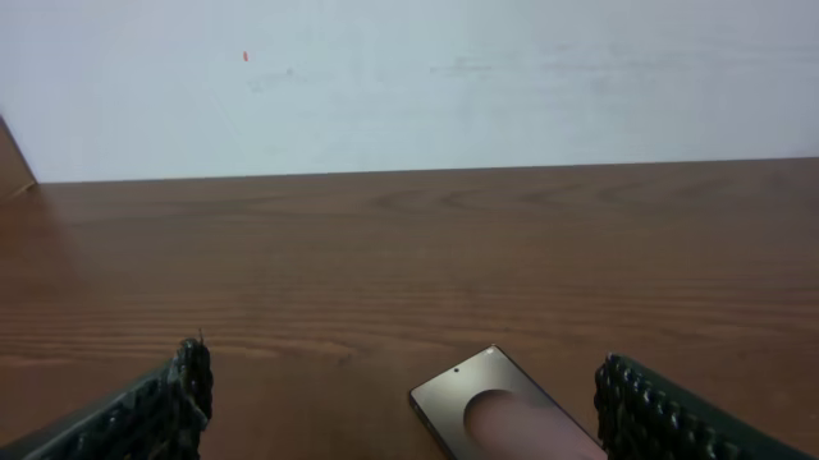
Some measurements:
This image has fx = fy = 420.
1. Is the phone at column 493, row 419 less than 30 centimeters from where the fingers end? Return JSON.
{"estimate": true}
